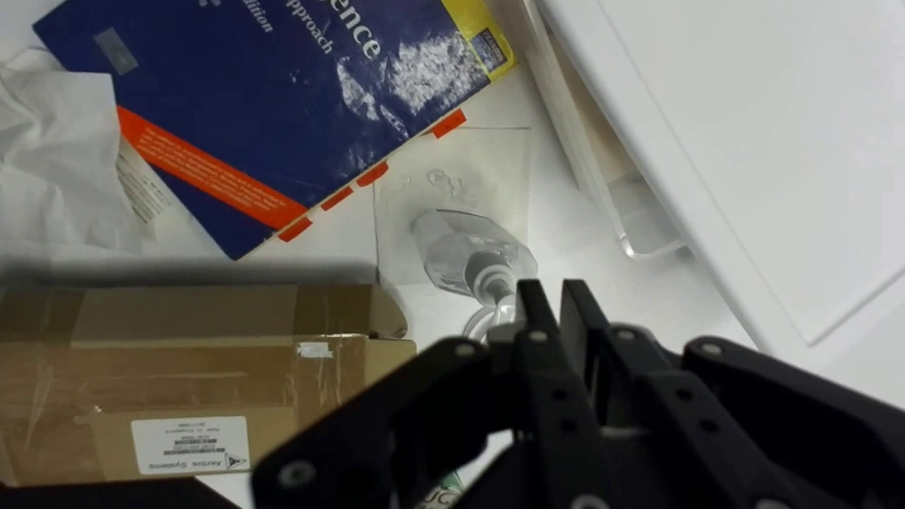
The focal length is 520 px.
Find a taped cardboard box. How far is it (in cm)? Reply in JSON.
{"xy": [165, 380], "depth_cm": 35.7}
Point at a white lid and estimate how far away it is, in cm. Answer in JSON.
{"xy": [749, 89], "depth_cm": 30.3}
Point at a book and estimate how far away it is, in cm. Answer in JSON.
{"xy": [278, 90], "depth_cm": 33.6}
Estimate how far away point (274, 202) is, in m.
0.351
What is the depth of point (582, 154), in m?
0.320
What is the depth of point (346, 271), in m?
0.418
